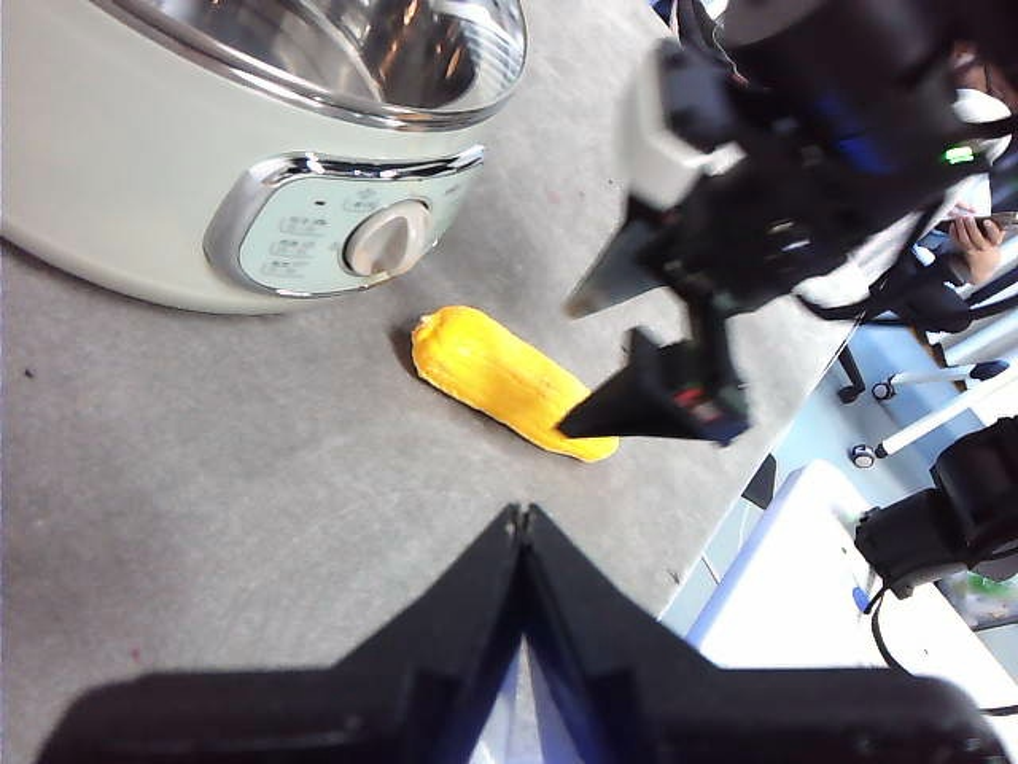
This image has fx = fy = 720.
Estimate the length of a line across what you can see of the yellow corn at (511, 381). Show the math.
Physical size ~ 13.3 cm
Edge pixels: (419, 324), (616, 448)
Size in the image = sqrt((616 - 419)**2 + (448 - 324)**2) = 233 px
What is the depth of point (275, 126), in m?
0.23
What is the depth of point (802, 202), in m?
0.27
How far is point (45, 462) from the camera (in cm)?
26.1
